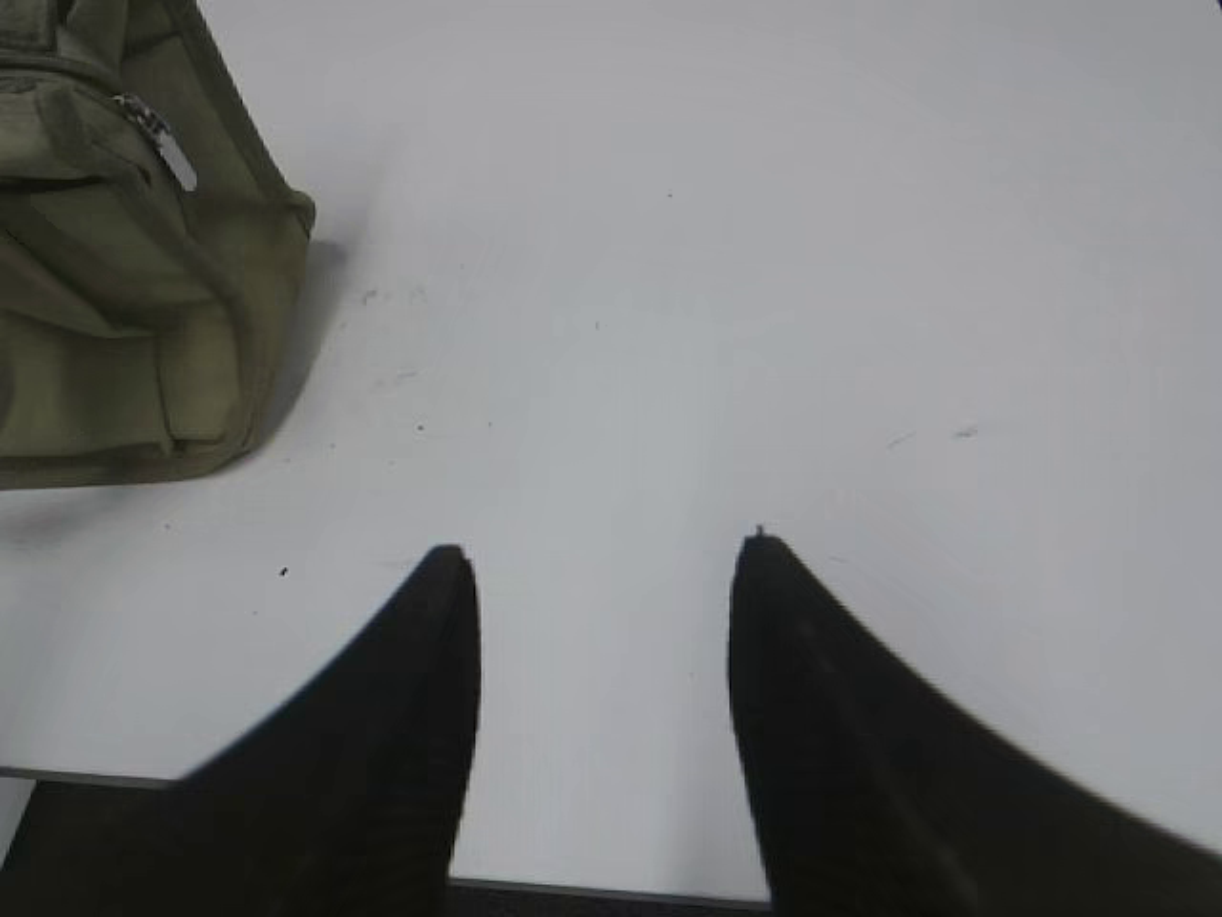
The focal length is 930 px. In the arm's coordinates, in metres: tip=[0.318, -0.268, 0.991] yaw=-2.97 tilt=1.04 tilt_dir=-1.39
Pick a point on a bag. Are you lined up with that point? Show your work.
Bag: at (155, 230)
Going straight down, the gripper lands at: (612, 896)
Gap right in the image: about -0.160 m
Gap up in the image: about 0.206 m
Image right, in the arm's axes = (cos(yaw), sin(yaw)) = (cos(-2.97), sin(-2.97)) = (-0.985, -0.171)
Image up, in the arm's axes = (-sin(yaw), cos(yaw)) = (0.171, -0.985)
Move = gap right * image right + gap up * image up = -0.160 * (-0.985, -0.171) + 0.206 * (0.171, -0.985) = (0.193, -0.176) m
Goal = tip + move = (0.318, -0.268) + (0.193, -0.176) = (0.511, -0.444) m
Length of the move = sqrt(0.193^2 + (-0.176)^2) = 0.261 m
Lined up (within 0.02 m)? 0.261 >= 0.02, so no
